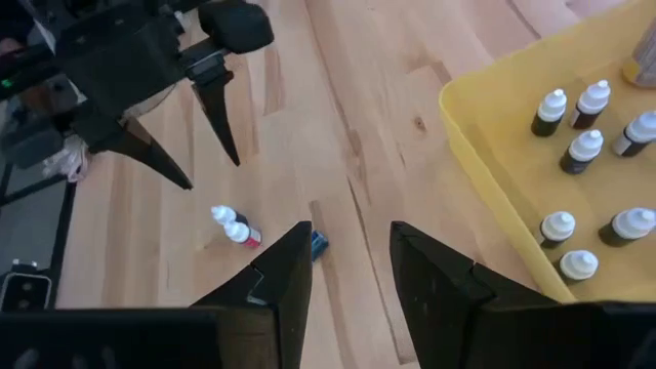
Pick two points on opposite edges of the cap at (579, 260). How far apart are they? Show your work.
True size ≈ 1.8 cm
Endpoints: (579, 250), (579, 279)
Size in pixels = 279 - 250 = 29 px
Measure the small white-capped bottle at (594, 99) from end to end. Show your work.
True size ≈ 4.4 cm
Endpoints: (574, 128), (607, 81)
Size in pixels = sqrt((607 - 574)^2 + (128 - 81)^2) = 57 px
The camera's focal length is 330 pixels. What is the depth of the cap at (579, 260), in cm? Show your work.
Depth = focal length * true size / size in pixels = 330 * 1.8 / 29 = 20.5 cm
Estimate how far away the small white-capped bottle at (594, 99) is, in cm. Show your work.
Depth = focal length * true size / size in pixels = 330 * 4.4 / 57 = 25.5 cm
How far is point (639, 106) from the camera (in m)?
0.27
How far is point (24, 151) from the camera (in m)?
0.20
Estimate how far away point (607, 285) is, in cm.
23.1
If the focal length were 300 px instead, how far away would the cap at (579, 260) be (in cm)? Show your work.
Depth = focal length * true size / size in pixels = 300 * 1.8 / 29 = 18.6 cm
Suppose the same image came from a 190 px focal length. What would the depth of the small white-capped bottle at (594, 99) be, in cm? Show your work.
Depth = focal length * true size / size in pixels = 190 * 4.4 / 57 = 14.7 cm
